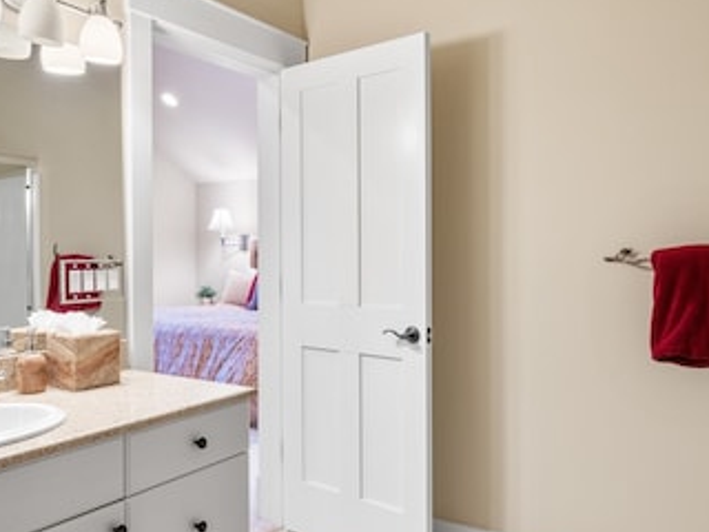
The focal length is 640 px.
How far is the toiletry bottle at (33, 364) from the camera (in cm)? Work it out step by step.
Edges: (30, 326), (32, 394)
Real size: about 19.2 cm
Size in the image = sqrt((32 - 30)^2 + (394 - 326)^2) = 68 px
Distance = focal length * real size / size in the image = 640 * 19.2 / 68 = 180.7 cm
